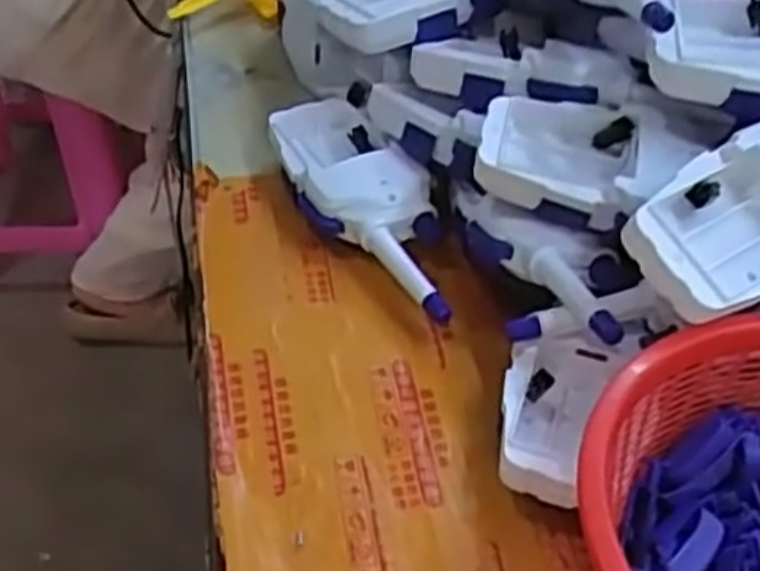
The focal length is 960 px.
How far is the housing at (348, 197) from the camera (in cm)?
49.8
